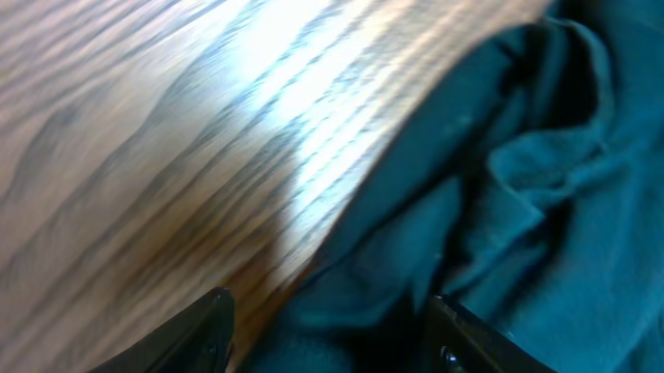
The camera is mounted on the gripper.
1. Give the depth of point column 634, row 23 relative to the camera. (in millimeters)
about 138 mm
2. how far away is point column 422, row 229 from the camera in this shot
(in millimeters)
about 125 mm
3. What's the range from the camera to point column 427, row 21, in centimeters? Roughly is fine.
about 13 cm
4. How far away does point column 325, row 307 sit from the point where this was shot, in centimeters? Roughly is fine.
about 12 cm
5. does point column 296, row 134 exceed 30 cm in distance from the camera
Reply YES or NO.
NO
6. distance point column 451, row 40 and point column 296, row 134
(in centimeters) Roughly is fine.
about 8 cm
